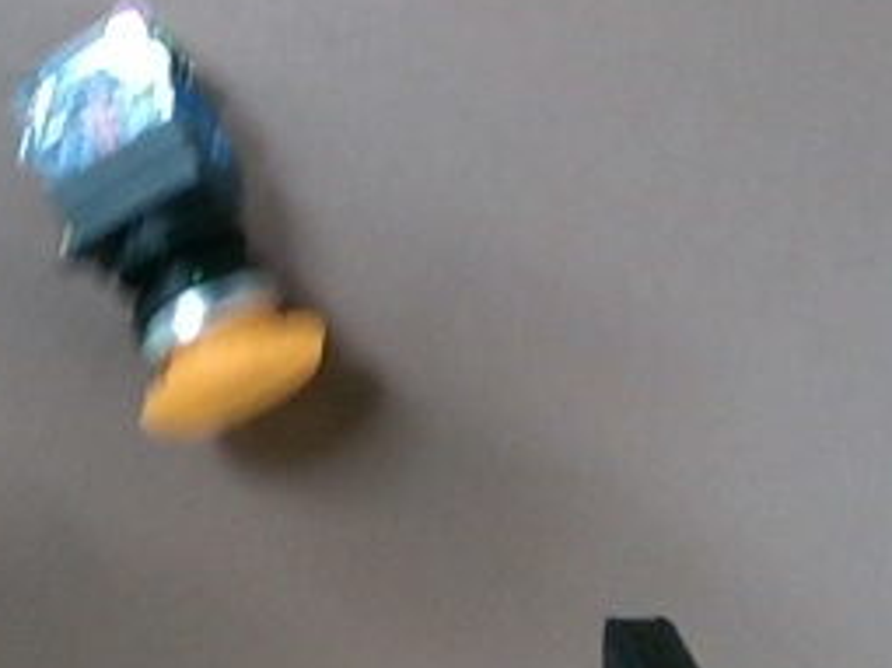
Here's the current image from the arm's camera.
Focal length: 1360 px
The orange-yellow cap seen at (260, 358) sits 0.251m from the camera.
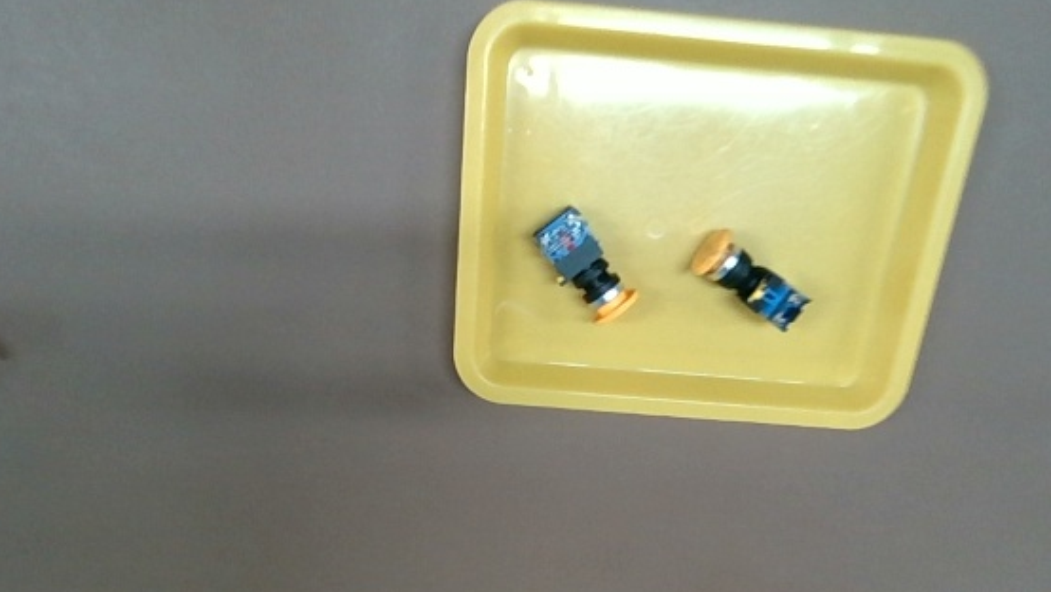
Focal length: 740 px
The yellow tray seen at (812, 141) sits 0.497m from the camera.
